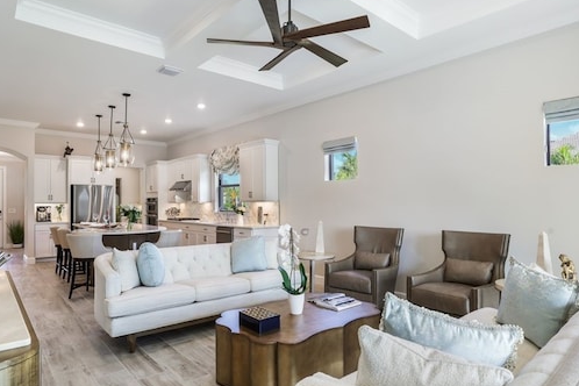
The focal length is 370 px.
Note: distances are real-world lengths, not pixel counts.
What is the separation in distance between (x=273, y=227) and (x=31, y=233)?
224 inches

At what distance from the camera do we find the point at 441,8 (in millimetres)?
3832

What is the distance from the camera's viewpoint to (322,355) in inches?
100

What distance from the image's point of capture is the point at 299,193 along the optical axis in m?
6.35

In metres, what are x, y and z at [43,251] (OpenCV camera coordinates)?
(-5.62, 1.35, 8.30)

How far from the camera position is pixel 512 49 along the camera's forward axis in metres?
3.97

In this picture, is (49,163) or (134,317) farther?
(49,163)

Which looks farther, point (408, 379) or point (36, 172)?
point (36, 172)

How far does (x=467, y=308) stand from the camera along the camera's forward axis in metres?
3.31

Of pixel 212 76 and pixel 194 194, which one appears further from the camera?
pixel 194 194

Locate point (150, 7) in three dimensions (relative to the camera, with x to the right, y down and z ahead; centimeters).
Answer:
(-135, -179, 366)

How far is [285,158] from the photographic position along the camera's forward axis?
662 cm

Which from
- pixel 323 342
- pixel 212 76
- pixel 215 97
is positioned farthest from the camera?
pixel 215 97

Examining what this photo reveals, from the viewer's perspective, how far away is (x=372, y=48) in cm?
442

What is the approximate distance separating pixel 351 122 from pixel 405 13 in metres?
1.85

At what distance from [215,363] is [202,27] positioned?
3.17 metres

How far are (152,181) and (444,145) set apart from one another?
7588 millimetres

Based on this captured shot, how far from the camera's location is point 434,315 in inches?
54.4

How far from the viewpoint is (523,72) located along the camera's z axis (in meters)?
3.88

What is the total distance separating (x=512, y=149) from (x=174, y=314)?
12.6 feet

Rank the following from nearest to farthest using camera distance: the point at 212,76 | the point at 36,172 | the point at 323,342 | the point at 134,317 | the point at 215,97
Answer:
the point at 323,342 < the point at 134,317 < the point at 212,76 < the point at 215,97 < the point at 36,172

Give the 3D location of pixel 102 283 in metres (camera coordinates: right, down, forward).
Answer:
(-1.74, 0.84, 3.37)

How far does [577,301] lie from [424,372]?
4.65ft
